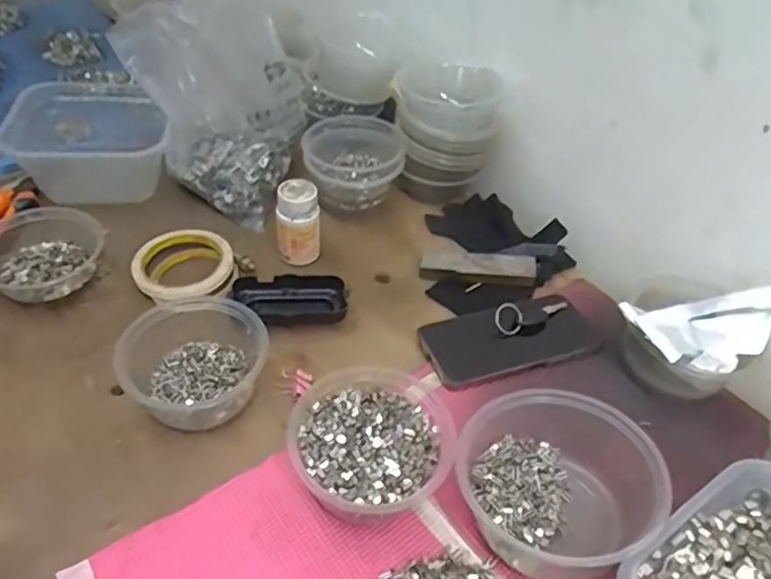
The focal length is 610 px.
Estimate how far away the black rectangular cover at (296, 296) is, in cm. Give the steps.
Edge pixels: (233, 299), (345, 292)
Real size ≈ 11.0 cm
Size in pixels = √((345 - 233)² + (299 - 292)²) = 112 px
Distance from the camera = focal length × real size / size in pixels = 610 × 11.0 / 112 = 59.9 cm
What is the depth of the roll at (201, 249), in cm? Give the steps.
Edge pixels: (130, 272), (234, 258)
Real size ≈ 10.7 cm
Size in pixels = √((234 - 130)² + (272 - 258)²) = 105 px
Distance from the camera = focal length × real size / size in pixels = 610 × 10.7 / 105 = 62.2 cm
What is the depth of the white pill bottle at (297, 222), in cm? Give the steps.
Edge pixels: (297, 178), (299, 266)
Real size ≈ 9.1 cm
Size in pixels = √((299 - 297)² + (266 - 178)²) = 88 px
Distance from the camera = focal length × real size / size in pixels = 610 × 9.1 / 88 = 63.1 cm
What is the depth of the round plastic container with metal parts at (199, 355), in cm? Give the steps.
Edge pixels: (112, 361), (265, 361)
Real size ≈ 13.0 cm
Size in pixels = 265 - 112 = 153 px
Distance from the camera = focal length × real size / size in pixels = 610 × 13.0 / 153 = 51.8 cm
